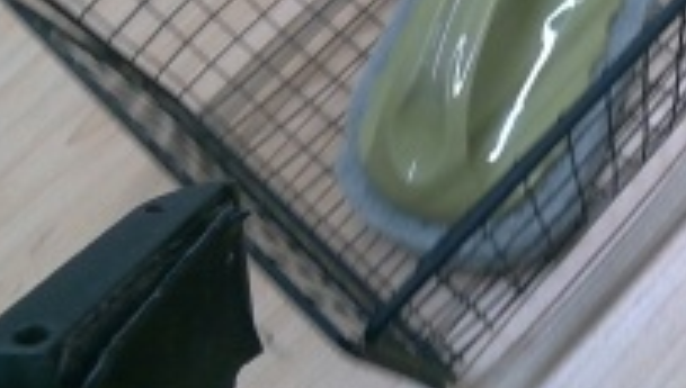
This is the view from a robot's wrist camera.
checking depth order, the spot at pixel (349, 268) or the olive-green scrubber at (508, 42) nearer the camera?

the olive-green scrubber at (508, 42)

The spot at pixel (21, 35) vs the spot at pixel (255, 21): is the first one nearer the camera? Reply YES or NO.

NO

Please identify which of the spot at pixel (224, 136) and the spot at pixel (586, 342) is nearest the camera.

the spot at pixel (586, 342)

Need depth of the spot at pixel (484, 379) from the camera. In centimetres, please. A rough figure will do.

21 cm

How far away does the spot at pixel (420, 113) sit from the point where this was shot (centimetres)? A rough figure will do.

19 cm

